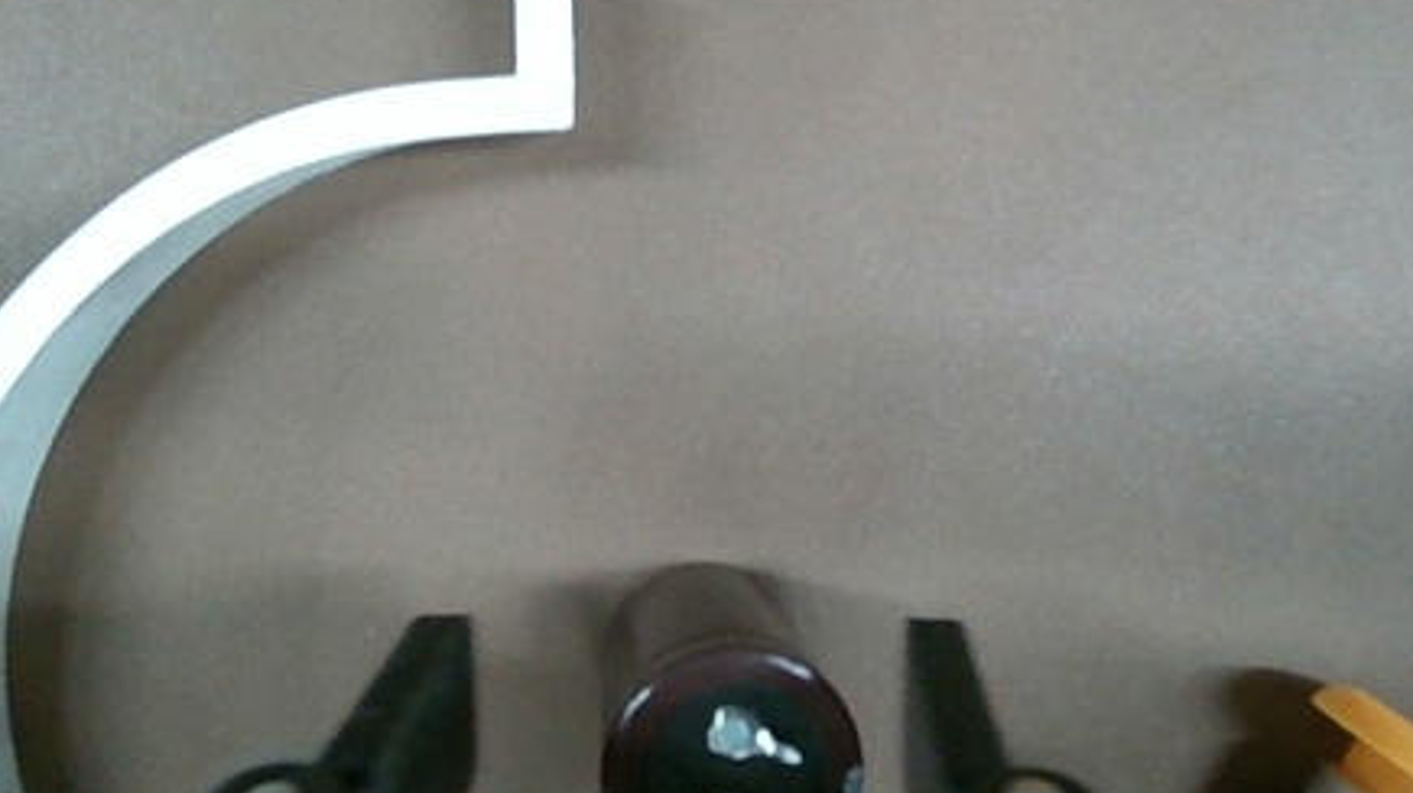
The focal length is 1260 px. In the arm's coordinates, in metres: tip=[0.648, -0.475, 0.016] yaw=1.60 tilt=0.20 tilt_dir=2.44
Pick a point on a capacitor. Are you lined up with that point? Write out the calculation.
Capacitor: pixel (732, 768)
Going straight down, the gripper lands at: (684, 727)
Offset right in the image ≈ 0.003 m
Offset up in the image ≈ 0.005 m, ignoring height (the point only appears below the landing spot because of the viewpoint)
Image right, in the arm's axes = (cos(yaw), sin(yaw)) = (cos(1.60), sin(1.60)) = (-0.029, 1.000)
Image up, in the arm's axes = (-sin(yaw), cos(yaw)) = (-1.000, -0.029)
Move = offset right × image right + offset up × image up = 0.003 × (-0.029, 1.000) + 0.005 × (-1.000, -0.029) = (-0.005, 0.003) m
New position = tip + move = (0.648, -0.475) + (-0.005, 0.003) = (0.643, -0.472) m
Length of the move = √((-0.005)² + 0.003²) = 0.006 m
Lined up (within 0.02 m)? 0.006 < 0.02, so yes
